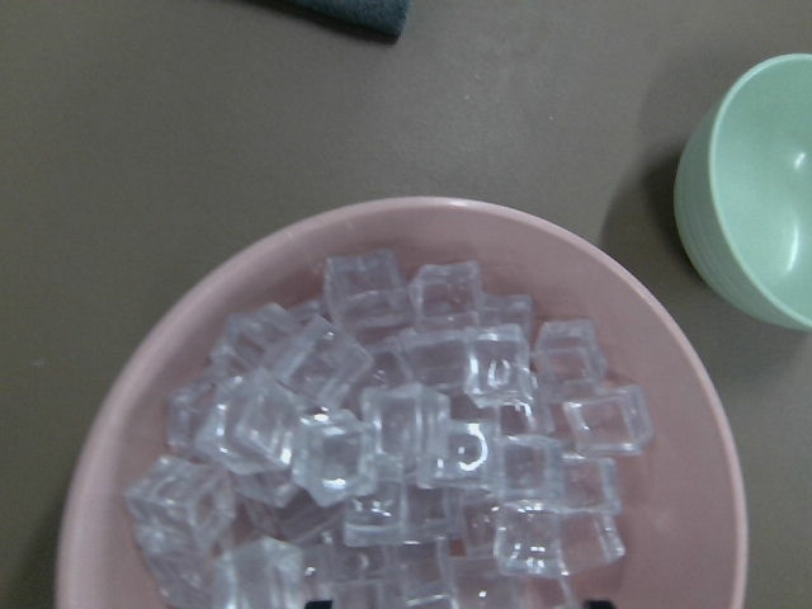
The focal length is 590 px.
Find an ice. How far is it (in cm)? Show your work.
Position in the image: (447, 291)
Endpoints: (412, 298), (482, 293)
Apparent span = √((482 − 412)² + (298 − 293)²) = 70 px
Actual span ≈ 2.6 cm
Depth = focal length × actual span ÷ apparent span = 590 × 2.6 ÷ 70 = 21.9 cm
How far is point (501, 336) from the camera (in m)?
0.202
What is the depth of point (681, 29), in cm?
33.2
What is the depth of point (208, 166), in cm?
25.9
